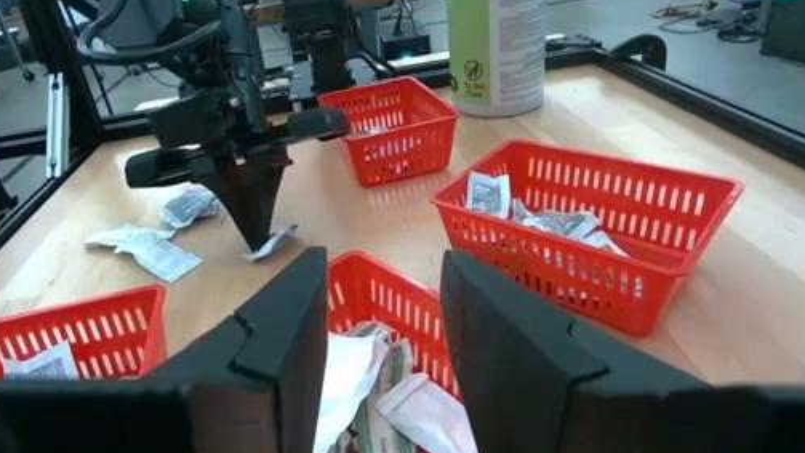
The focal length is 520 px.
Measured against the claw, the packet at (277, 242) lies left.
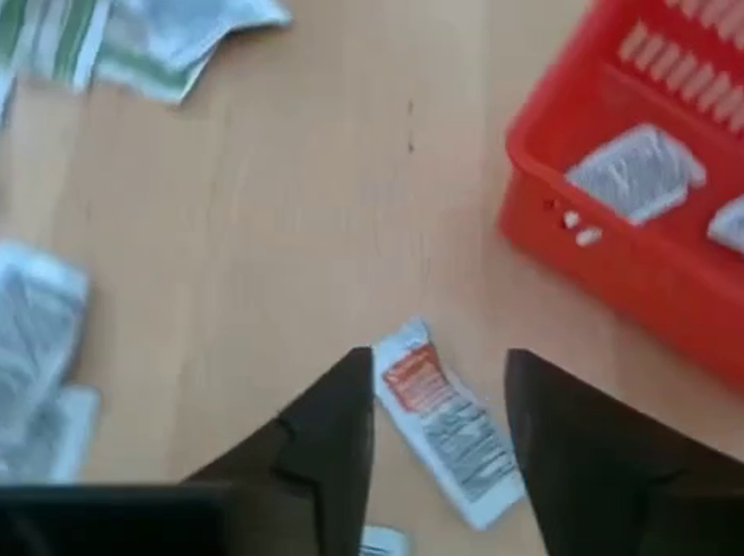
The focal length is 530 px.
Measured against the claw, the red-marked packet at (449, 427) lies right.
